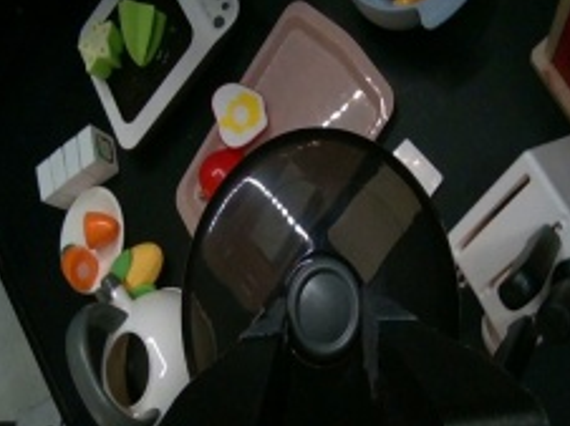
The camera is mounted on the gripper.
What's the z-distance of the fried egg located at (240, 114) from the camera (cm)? Looks like 40.5 cm.
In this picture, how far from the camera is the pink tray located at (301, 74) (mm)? It's roughly 413 mm from the lens.
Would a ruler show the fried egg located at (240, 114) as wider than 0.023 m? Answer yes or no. Yes.
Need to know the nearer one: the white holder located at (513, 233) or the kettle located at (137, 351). The white holder, by the look of it.
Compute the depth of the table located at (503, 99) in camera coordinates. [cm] Depth: 34.2 cm.
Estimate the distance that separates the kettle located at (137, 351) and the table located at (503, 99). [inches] 14.8 in or so.
